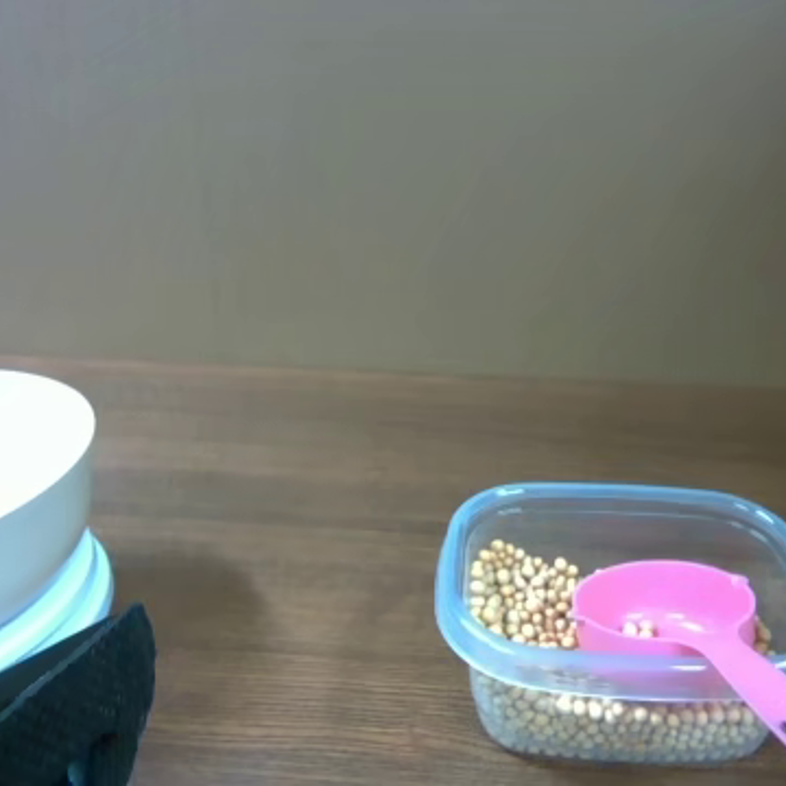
The pink scoop @ 682,597: how far in front of the fingers, along the direction the hand points? (Unit: inches)

Roughly 6.8 in.

On which side, left or right, of the fingers is the pink scoop @ 682,597?

Right.

